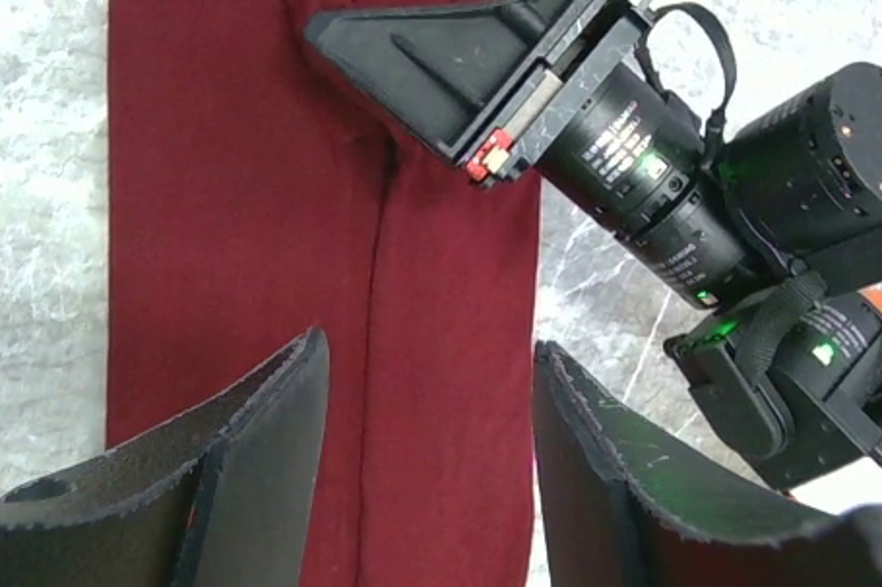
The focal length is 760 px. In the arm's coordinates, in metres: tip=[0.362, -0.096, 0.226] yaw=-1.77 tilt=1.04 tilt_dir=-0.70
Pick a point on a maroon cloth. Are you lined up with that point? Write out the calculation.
Maroon cloth: at (274, 216)
Going straight down, the gripper lands at: (127, 294)
Offset right in the image: about 0.063 m
Offset up in the image: about 0.034 m
Image right, in the arm's axes = (cos(yaw), sin(yaw)) = (cos(-1.77), sin(-1.77)) = (-0.198, -0.980)
Image up, in the arm's axes = (-sin(yaw), cos(yaw)) = (0.980, -0.198)
Move = offset right * image right + offset up * image up = 0.063 * (-0.198, -0.980) + 0.034 * (0.980, -0.198) = (0.021, -0.068) m
Goal = tip + move = (0.362, -0.096) + (0.021, -0.068) = (0.383, -0.164) m
Distance to move = sqrt(0.021^2 + (-0.068)^2) = 0.071 m
Lined up (within 0.02 m)? 0.071 >= 0.02, so no
